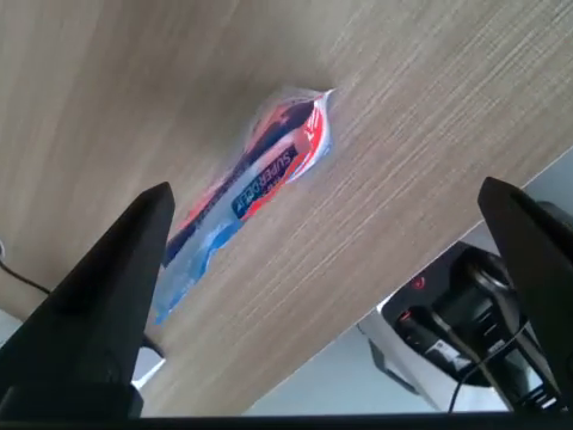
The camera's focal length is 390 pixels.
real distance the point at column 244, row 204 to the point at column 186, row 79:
17.8cm
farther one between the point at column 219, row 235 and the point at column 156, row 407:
the point at column 156, row 407
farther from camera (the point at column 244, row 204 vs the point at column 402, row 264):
the point at column 402, row 264
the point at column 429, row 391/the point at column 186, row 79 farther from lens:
the point at column 429, row 391
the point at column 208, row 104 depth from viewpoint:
33.9cm
